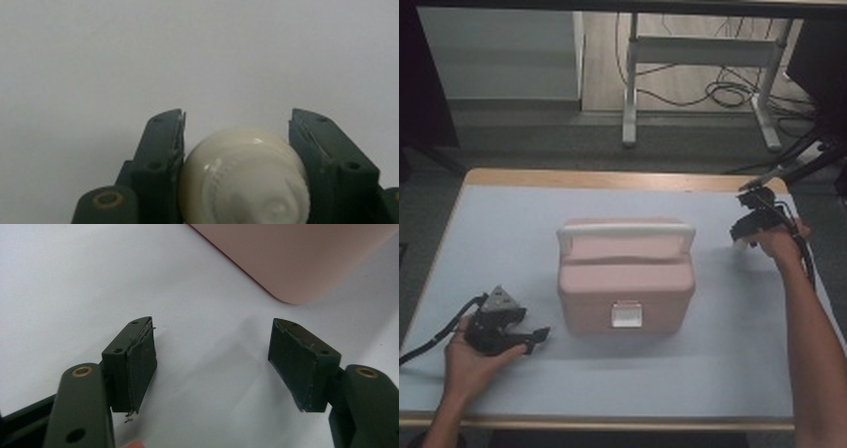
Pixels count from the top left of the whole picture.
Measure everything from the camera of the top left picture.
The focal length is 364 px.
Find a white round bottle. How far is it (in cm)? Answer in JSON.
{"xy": [246, 201], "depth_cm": 7.0}
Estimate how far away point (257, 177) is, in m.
0.07
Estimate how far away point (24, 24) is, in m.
0.15
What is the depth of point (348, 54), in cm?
15.0
